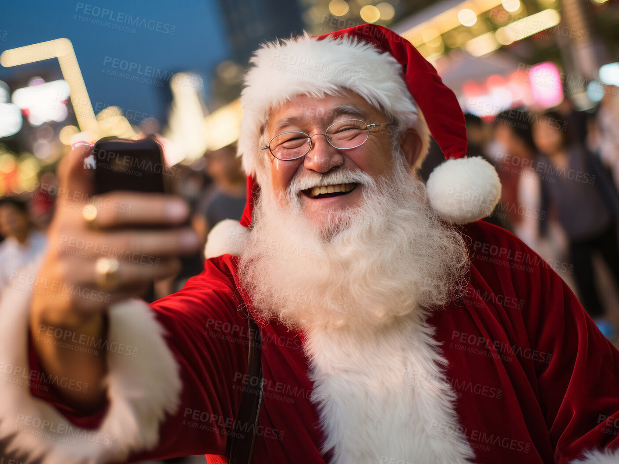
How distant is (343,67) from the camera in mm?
1925

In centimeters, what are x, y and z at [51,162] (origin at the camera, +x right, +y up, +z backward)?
(-1331, 360, -2499)

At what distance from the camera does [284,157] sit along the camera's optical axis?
186 cm

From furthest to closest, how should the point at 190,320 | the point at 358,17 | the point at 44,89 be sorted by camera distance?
the point at 358,17 → the point at 44,89 → the point at 190,320

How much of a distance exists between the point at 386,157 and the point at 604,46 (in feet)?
44.7

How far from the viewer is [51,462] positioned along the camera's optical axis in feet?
3.35

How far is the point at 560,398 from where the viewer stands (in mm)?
1721

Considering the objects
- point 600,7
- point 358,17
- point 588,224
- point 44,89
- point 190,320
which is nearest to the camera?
point 190,320

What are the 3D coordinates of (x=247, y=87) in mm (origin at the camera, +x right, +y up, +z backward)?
(-273, 637, -2123)

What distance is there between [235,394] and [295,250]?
1.89 feet

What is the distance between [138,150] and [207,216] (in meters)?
3.65

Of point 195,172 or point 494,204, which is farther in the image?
point 195,172

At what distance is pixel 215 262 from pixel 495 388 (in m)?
1.15

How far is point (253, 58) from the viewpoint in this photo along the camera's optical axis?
84.8 inches

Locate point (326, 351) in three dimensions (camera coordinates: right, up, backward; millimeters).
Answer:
(59, -421, -1700)

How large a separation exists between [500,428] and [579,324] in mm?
503

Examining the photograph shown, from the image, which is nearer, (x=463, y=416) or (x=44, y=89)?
(x=463, y=416)

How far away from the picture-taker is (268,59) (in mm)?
2064

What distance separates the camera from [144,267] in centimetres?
92

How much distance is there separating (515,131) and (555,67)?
11.7m

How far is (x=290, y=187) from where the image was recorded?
6.21ft

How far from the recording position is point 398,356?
5.47ft

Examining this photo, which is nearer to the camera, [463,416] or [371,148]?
[463,416]
